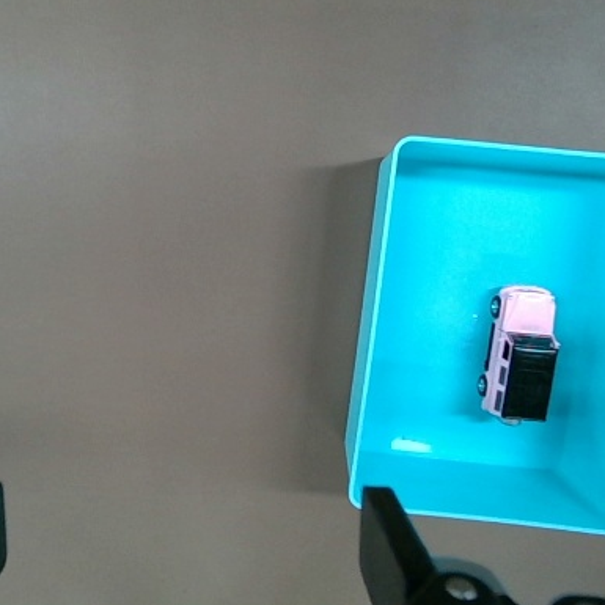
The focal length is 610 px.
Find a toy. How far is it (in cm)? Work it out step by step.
Position in the image: (524, 348)
Endpoints: (509, 423), (531, 287)
Span in pixels = sqrt((531 - 509)^2 + (423 - 287)^2) = 138 px
Real span: about 12.6 cm
Depth = focal length * real span / span in pixels = 610 * 12.6 / 138 = 55.7 cm
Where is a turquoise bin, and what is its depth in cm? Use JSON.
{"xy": [473, 217], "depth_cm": 56.7}
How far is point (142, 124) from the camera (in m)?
0.568
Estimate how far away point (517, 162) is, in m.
0.520
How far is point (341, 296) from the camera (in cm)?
58.2
